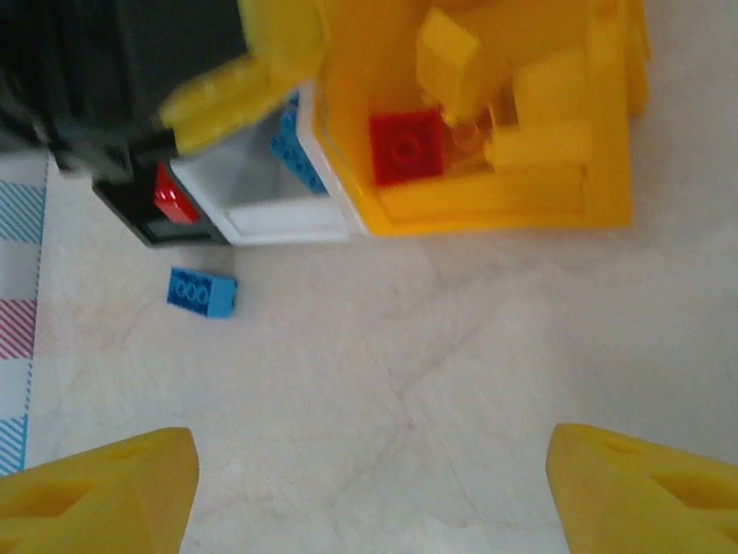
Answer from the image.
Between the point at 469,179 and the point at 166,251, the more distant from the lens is the point at 166,251.
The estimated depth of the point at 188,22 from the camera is 12.3 centimetres.
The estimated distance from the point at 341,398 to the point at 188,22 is 21.8 centimetres.
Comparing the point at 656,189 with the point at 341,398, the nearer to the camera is the point at 656,189.
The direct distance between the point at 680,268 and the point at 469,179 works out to 9.1 centimetres.
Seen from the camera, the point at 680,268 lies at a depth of 17.9 centimetres.
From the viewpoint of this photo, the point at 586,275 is 20.1 centimetres away.
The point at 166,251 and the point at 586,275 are 36.5 centimetres apart.
